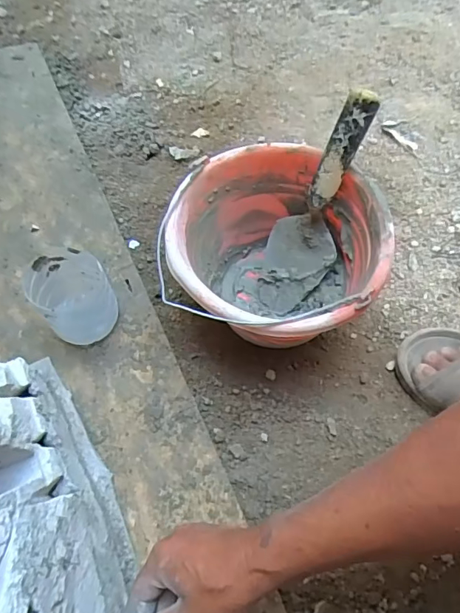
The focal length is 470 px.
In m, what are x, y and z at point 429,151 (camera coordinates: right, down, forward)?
(0.319, -0.249, 0.744)

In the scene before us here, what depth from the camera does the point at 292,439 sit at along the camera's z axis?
1.779 ft

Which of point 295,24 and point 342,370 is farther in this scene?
point 295,24

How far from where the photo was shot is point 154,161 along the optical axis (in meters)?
0.768

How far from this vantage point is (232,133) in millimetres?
770

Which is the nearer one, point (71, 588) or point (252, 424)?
point (71, 588)

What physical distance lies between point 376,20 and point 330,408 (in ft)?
2.554

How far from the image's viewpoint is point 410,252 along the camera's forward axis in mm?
656

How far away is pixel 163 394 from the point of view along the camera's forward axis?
56.9cm

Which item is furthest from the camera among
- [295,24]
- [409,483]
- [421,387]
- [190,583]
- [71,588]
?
[295,24]

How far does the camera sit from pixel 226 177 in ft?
1.858

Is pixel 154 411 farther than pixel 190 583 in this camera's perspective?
Yes

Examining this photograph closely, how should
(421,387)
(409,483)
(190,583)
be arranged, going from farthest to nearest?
(421,387)
(190,583)
(409,483)

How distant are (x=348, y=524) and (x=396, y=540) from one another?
0.033 meters

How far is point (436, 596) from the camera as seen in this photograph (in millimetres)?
472

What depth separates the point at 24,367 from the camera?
53.7cm

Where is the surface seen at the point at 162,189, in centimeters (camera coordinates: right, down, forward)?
(-10.7, -18.4, 73.5)

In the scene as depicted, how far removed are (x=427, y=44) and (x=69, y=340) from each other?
82.2 cm

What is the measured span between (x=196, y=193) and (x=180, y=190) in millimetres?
28

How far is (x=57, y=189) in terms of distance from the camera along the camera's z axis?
2.347 feet

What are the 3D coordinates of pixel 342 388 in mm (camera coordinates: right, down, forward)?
(138, 101, 573)

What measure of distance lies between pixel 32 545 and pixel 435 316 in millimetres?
523

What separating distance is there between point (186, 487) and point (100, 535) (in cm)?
9.9
